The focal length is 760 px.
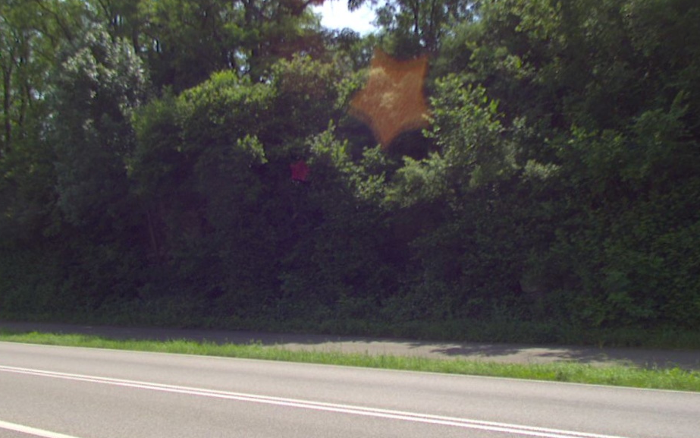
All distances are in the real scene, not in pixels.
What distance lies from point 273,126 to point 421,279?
7312 mm

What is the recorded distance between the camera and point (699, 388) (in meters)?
10.7

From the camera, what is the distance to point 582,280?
20433mm

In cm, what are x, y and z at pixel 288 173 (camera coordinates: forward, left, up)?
(2782, 229, 162)

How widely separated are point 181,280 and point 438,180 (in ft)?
44.5

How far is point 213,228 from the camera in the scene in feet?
107

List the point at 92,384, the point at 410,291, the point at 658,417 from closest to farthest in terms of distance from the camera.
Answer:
the point at 658,417
the point at 92,384
the point at 410,291

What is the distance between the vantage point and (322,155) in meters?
24.7

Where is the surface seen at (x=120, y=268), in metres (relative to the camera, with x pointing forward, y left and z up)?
(32.93, 10.25, -2.13)

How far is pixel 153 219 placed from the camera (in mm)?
34175

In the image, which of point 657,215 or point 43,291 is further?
point 43,291

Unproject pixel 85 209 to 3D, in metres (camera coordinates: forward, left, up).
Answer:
(30.04, 10.77, 0.37)

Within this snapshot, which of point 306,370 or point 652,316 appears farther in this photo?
point 652,316

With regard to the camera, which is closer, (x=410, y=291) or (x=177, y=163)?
(x=410, y=291)

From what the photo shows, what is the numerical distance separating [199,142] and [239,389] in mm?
15830

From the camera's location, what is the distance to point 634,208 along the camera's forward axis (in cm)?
2227

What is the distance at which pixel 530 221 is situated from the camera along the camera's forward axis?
2139cm

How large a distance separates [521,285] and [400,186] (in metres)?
5.01

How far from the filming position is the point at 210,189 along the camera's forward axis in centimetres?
2845

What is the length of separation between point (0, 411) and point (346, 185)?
16.5 metres

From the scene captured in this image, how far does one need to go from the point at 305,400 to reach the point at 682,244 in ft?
39.6

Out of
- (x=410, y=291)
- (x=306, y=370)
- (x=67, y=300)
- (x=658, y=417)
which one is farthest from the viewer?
(x=67, y=300)

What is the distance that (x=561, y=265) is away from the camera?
20.1 metres
